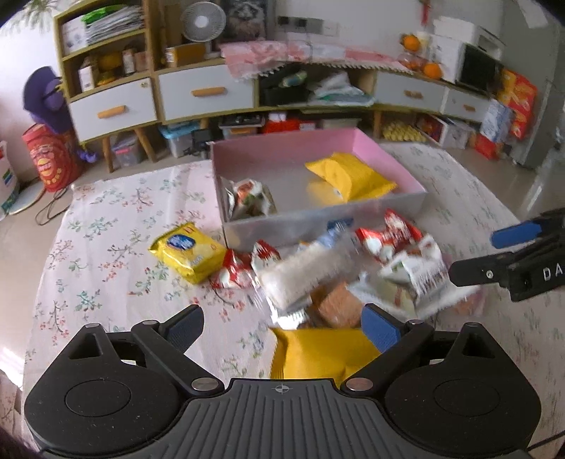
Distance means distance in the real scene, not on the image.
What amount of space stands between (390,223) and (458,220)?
0.501ft

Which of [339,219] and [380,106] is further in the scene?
[380,106]

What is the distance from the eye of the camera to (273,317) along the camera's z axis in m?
0.220

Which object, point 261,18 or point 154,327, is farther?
point 261,18

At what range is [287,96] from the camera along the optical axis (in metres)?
0.950

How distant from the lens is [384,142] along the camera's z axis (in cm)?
123.3

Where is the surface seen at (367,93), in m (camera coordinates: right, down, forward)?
(0.384, -0.689, 1.027)

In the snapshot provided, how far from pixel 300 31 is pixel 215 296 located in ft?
4.190

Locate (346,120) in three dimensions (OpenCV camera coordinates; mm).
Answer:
(299, -586, 1133)

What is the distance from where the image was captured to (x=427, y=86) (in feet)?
3.344

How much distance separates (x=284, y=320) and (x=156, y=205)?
0.810 ft

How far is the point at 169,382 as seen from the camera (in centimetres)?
5.7

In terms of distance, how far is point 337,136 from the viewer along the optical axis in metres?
0.419

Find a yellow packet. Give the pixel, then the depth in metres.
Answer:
(320, 353), 0.159 metres

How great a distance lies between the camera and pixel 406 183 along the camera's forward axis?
1.074ft

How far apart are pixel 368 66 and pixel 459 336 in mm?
1200

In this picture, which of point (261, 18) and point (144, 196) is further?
point (261, 18)

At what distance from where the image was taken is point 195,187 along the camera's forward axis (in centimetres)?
36.7
